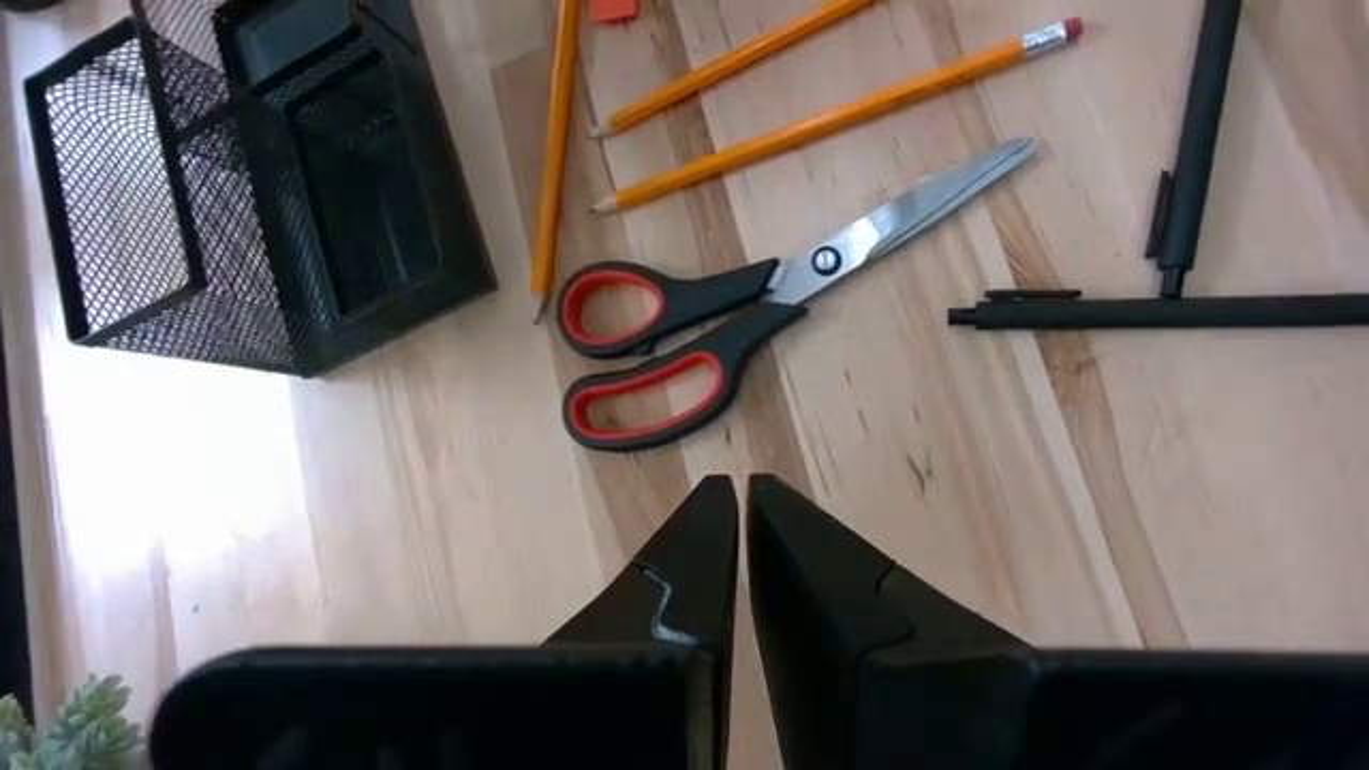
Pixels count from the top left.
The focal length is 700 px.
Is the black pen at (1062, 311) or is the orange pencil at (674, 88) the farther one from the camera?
The orange pencil.
